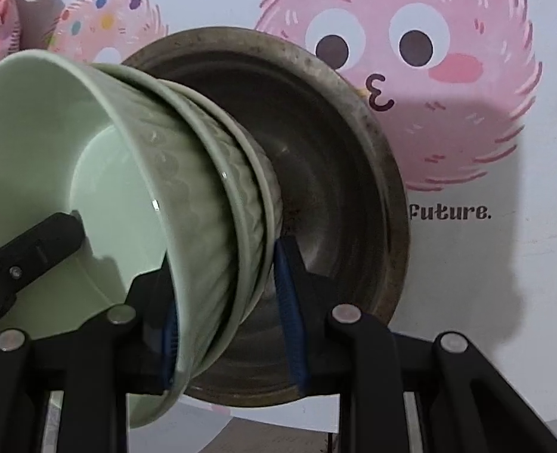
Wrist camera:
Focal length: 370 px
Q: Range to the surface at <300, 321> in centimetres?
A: 8.6
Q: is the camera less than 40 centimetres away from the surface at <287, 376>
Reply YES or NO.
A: YES
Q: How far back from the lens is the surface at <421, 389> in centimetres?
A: 7.6
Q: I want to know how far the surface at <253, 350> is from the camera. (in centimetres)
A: 20.0
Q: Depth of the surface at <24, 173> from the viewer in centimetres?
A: 12.6
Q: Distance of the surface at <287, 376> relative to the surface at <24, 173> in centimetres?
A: 15.2
